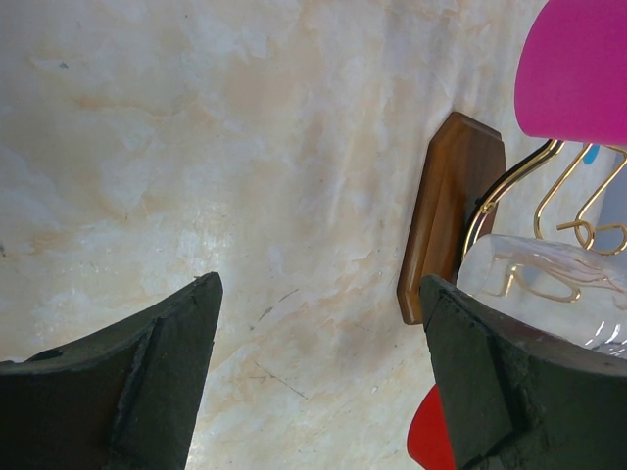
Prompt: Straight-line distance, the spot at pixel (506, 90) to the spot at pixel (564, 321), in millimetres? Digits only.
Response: 303

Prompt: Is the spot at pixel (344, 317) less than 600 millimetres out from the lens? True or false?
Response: true

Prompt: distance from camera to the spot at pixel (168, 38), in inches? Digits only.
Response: 7.9

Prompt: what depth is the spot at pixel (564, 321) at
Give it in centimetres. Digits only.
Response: 21.5

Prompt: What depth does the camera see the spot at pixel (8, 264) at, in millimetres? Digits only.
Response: 181

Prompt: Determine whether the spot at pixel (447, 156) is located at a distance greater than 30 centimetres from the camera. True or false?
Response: true

